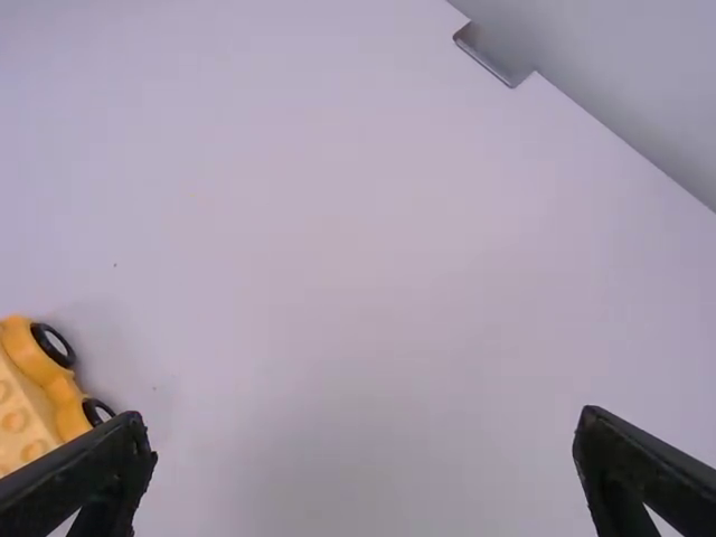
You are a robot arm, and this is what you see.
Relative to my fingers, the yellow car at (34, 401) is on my left.
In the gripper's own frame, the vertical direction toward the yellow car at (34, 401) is down.
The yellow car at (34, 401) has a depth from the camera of 191 mm.
